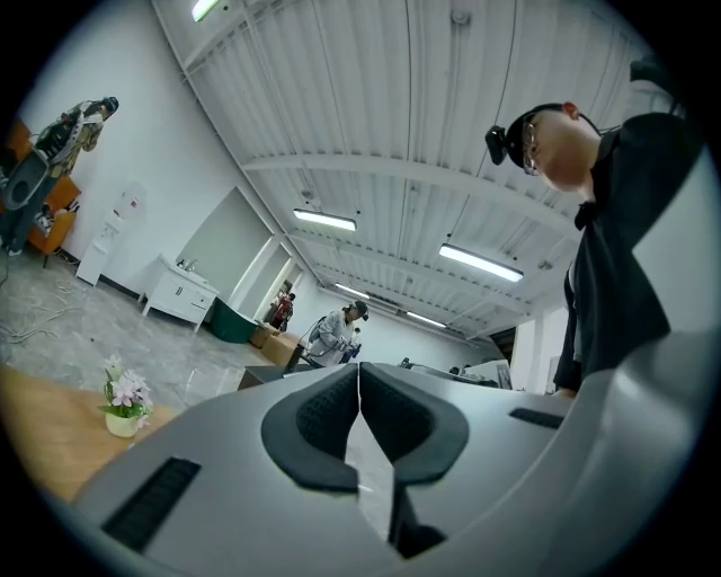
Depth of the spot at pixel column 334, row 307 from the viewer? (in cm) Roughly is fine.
Close to 511 centimetres.
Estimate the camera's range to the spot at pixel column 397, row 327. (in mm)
I'd say 4896 millimetres.
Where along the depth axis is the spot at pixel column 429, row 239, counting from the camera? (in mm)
2440 millimetres.
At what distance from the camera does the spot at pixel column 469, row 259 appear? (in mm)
I'd say 1922 millimetres.
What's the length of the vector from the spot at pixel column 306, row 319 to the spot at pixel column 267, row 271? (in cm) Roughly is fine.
That's roughly 184 centimetres.
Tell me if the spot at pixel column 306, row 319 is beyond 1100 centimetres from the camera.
No
